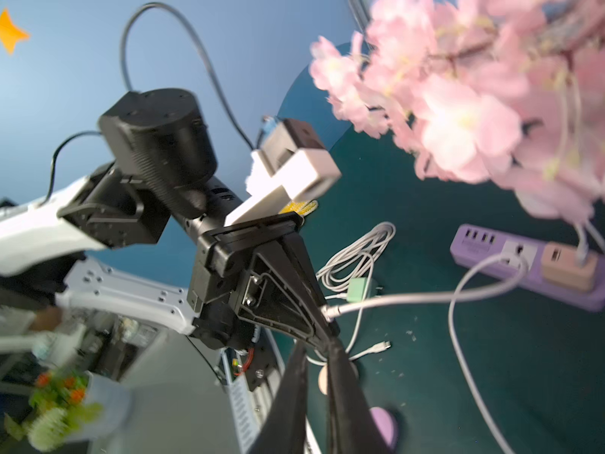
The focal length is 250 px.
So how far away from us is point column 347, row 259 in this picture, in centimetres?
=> 49.2 centimetres.
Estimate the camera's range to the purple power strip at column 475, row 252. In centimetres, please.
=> 35.2 centimetres.
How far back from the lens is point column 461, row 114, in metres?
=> 0.109 metres.
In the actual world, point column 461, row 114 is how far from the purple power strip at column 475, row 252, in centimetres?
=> 30.9 centimetres.
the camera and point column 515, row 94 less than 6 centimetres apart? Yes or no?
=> No.
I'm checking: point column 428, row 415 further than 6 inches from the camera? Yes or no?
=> Yes.
